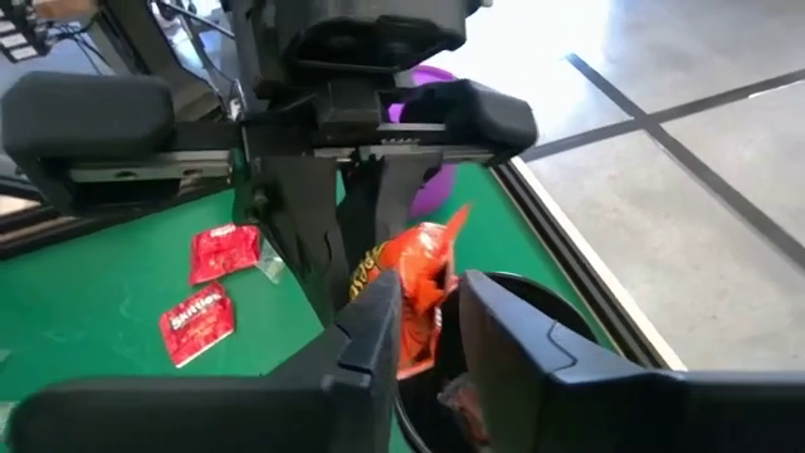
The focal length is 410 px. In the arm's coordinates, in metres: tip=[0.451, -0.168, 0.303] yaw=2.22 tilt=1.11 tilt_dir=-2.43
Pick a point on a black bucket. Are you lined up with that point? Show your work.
Black bucket: at (425, 419)
Going straight down, the gripper lands at: (441, 299)
Error right in the image ≈ -0.024 m
Error up in the image ≈ 0.051 m, after correcting for the viewing angle (in raw pixels, the point is below the landing spot)
Image right, in the arm's axes = (cos(yaw), sin(yaw)) = (cos(2.22), sin(2.22)) = (-0.605, 0.797)
Image up, in the arm's axes = (-sin(yaw), cos(yaw)) = (-0.797, -0.605)
Move = error right × image right + error up × image up = -0.024 × (-0.605, 0.797) + 0.051 × (-0.797, -0.605) = (-0.026, -0.050) m
Target = tip + move = (0.451, -0.168) + (-0.026, -0.050) = (0.425, -0.218) m
Length of the move = √((-0.026)² + (-0.050)²) = 0.056 m
Lined up (within 0.02 m)? 0.056 ≥ 0.02, so no
